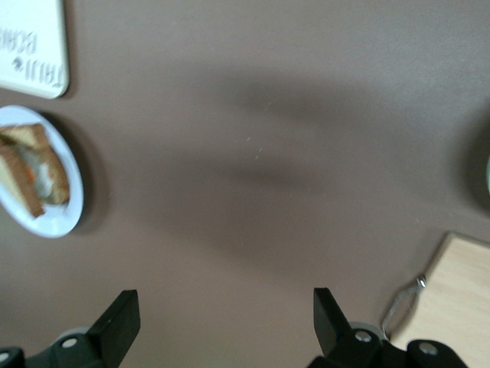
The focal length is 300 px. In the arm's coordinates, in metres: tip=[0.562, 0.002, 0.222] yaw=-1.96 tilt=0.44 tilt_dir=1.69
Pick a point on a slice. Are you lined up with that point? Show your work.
Slice: at (14, 174)
Going straight down, the gripper lands at: (303, 181)
Gap right in the image ≈ -0.391 m
Gap up in the image ≈ -0.005 m (measured in the arm's xy plane; from this camera angle, the point appears above the landing spot)
Image right, in the arm's axes = (cos(yaw), sin(yaw)) = (cos(-1.96), sin(-1.96)) = (-0.379, -0.925)
Image up, in the arm's axes = (-sin(yaw), cos(yaw)) = (0.925, -0.379)
Move = gap right × image right + gap up × image up = -0.391 × (-0.379, -0.925) + (-0.005) × (0.925, -0.379) = (0.144, 0.364) m
Target = tip + move = (0.562, 0.002) + (0.144, 0.364) = (0.706, 0.366) m
Distance to move = √(0.144² + 0.364²) = 0.391 m
Lined up (within 0.02 m)? 0.391 ≥ 0.02, so no
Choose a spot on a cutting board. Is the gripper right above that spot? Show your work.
Cutting board: at (452, 314)
Going straight down, the gripper lands at: (303, 181)
Gap right in the image ≈ 0.175 m
Gap up in the image ≈ -0.135 m
Image right, in the arm's axes = (cos(yaw), sin(yaw)) = (cos(-1.96), sin(-1.96)) = (-0.379, -0.925)
Image up, in the arm's axes = (-sin(yaw), cos(yaw)) = (0.925, -0.379)
Move = gap right × image right + gap up × image up = 0.175 × (-0.379, -0.925) + (-0.135) × (0.925, -0.379) = (-0.191, -0.111) m
Target = tip + move = (0.562, 0.002) + (-0.191, -0.111) = (0.371, -0.109) m
Distance to move = √((-0.191)² + (-0.111)²) = 0.221 m
Lined up (within 0.02 m)? 0.221 ≥ 0.02, so no
